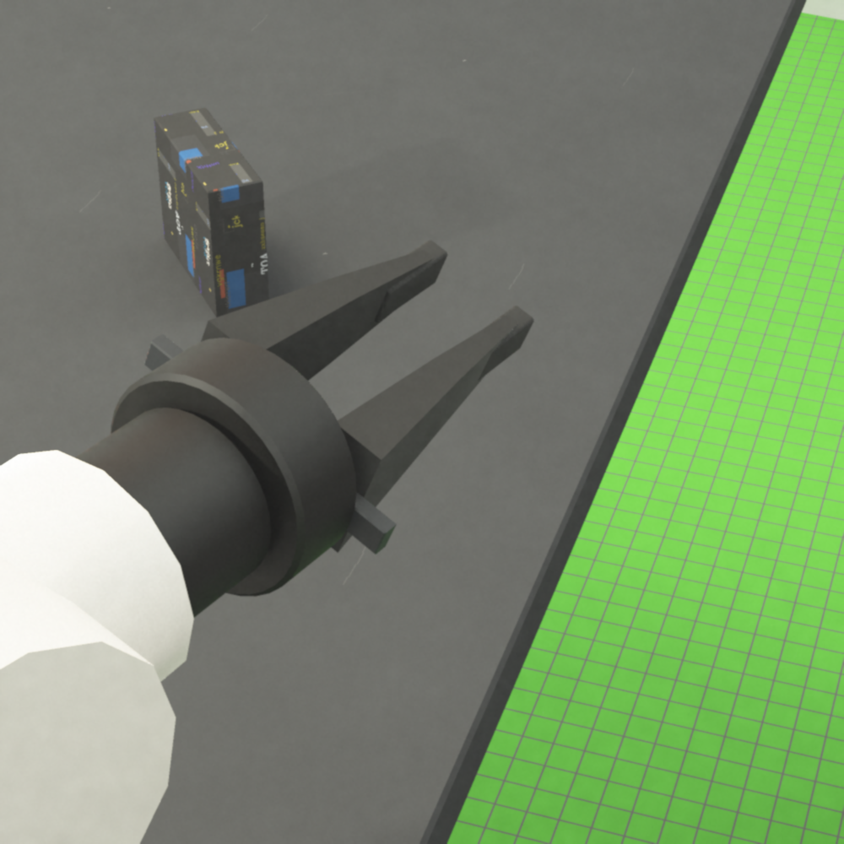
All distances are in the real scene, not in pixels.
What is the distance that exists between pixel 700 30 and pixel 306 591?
59.0cm

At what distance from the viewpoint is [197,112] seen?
100.7cm

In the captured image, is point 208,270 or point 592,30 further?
point 592,30

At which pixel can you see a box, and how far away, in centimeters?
(212,210), 94.7 centimeters

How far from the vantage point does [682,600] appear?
83.70 inches

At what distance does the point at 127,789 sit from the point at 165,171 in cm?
57.8

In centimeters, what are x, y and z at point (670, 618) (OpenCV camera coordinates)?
(26.6, 21.0, 210.3)

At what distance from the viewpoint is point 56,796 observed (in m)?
0.46

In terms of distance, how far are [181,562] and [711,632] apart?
162.2 centimetres

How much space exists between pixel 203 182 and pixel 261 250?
0.05 meters

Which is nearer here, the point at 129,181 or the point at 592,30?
the point at 129,181

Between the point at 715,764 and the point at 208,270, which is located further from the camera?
the point at 715,764

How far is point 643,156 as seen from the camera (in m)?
1.12

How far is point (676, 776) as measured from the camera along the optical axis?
1.92 metres

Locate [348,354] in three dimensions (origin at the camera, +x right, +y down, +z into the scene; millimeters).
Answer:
(-36, -33, 959)

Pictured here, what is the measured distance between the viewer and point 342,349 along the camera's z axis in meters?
0.64

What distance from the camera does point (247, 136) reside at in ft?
3.74

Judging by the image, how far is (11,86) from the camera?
3.910 feet
